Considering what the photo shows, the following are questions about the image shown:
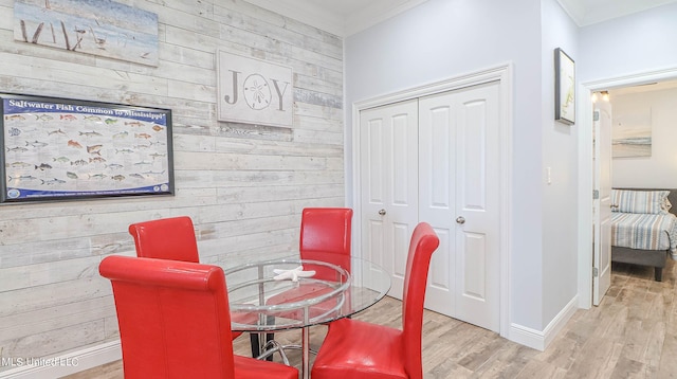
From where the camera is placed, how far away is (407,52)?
3090mm

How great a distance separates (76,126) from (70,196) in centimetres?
44

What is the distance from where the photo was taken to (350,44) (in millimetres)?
3629

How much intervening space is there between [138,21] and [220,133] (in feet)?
3.06

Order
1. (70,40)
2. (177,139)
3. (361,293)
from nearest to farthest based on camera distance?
(361,293) < (70,40) < (177,139)

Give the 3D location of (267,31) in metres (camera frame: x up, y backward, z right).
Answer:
(1.44, -3.04, -0.65)

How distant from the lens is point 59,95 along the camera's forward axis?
2.06 m

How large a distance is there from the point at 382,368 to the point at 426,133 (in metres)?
2.14

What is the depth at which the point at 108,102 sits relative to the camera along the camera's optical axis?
223cm

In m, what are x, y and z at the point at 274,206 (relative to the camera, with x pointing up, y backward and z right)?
(-0.16, -3.13, -0.60)

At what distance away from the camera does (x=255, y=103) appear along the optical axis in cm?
296

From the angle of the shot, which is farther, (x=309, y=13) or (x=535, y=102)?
(x=309, y=13)

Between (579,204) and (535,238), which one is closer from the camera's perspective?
(535,238)

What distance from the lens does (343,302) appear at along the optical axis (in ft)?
5.20

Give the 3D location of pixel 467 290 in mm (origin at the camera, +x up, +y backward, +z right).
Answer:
(-837, -2770, 1065)

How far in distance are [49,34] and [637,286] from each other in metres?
5.60

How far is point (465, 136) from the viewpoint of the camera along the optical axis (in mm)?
2725

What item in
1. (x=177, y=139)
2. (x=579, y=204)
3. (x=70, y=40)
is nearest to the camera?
(x=70, y=40)

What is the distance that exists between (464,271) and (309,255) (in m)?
1.31

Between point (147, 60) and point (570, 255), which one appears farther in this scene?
point (570, 255)

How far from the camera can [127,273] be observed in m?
0.92

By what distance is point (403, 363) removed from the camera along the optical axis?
138 centimetres

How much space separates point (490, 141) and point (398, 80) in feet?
3.52
